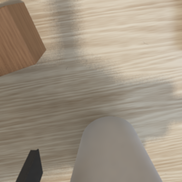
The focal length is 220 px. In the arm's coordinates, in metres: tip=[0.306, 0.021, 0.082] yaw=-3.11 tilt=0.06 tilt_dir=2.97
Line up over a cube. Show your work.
Cube: at (0, 41)
Spot straight below the gripper: (121, 149)
Gap right in the image ≈ -0.071 m
Gap up in the image ≈ 0.073 m
Image right, in the arm's axes = (cos(yaw), sin(yaw)) = (cos(-3.11), sin(-3.11)) = (-1.000, -0.032)
Image up, in the arm's axes = (-sin(yaw), cos(yaw)) = (0.032, -1.000)
Move = gap right × image right + gap up × image up = -0.071 × (-1.000, -0.032) + 0.073 × (0.032, -1.000) = (0.073, -0.071) m
Goal = tip + move = (0.306, 0.021) + (0.073, -0.071) = (0.379, -0.050) m
Distance to move = √(0.073² + (-0.071)²) = 0.102 m
Lined up already (within 0.02 m)? 0.102 ≥ 0.02, so no
